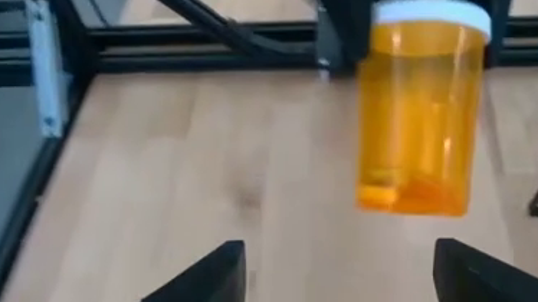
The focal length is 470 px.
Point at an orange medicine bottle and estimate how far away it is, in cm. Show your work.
Pixel: (422, 114)
Endpoints: (358, 97), (477, 113)
Apparent span = sqrt((477 - 358)^2 + (113 - 97)^2) = 120 px
True span ≈ 3.9 cm
Distance from the camera = focal length * true span / apparent span = 470 * 3.9 / 120 = 15.3 cm
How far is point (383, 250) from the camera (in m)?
0.434
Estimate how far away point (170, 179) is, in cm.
49.5
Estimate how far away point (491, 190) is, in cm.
46.7
